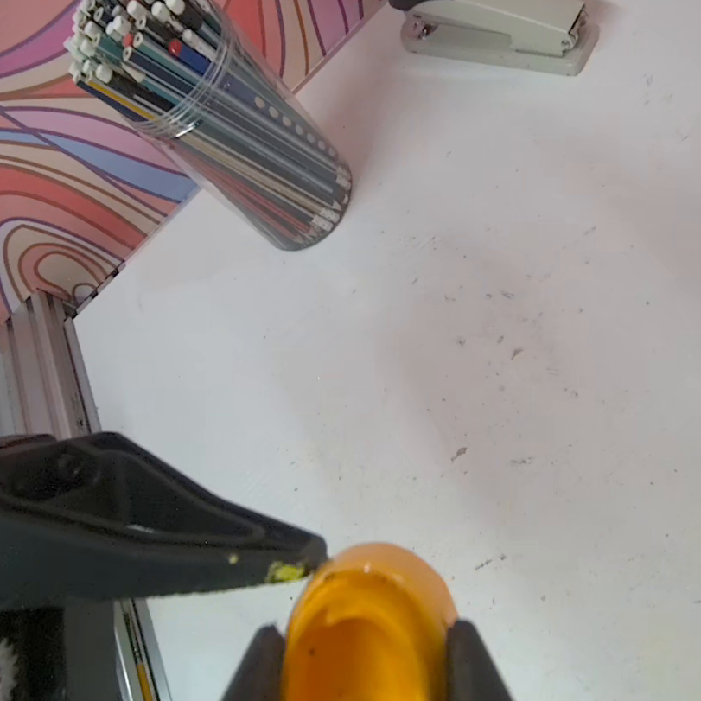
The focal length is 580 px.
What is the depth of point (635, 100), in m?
0.357
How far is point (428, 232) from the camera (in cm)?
39.5
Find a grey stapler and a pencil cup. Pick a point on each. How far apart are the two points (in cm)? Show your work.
Grey stapler: pixel (477, 17), depth: about 39.4 cm
Pencil cup: pixel (240, 137), depth: about 35.4 cm
Gap across the image: about 17.5 cm
Depth gap = 39.4 - 35.4 = 4.0 cm
Straight-line distance = sqrt(gap across the image^2 + depth gap^2) = sqrt(17.5^2 + 4.0^2) = 18.0 cm
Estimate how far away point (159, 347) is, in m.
0.479
